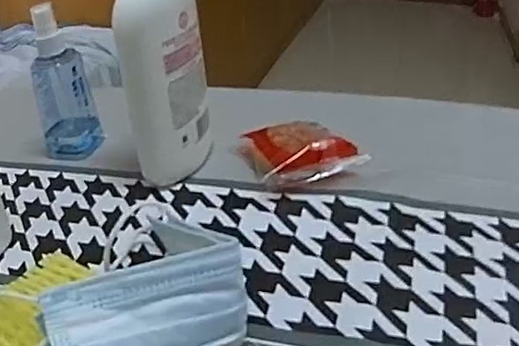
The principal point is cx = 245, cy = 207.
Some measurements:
[request] Using a camera-centered coordinate system with x right, y up, z forward, where is the small blue spray bottle, in m?
[reply] (-0.142, 0.072, 0.420)
[request] I need the 3D location of the red snack packet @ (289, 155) in the camera's coordinate frame (x right, y up, z forward). What is it in m?
[reply] (0.028, 0.041, 0.360)
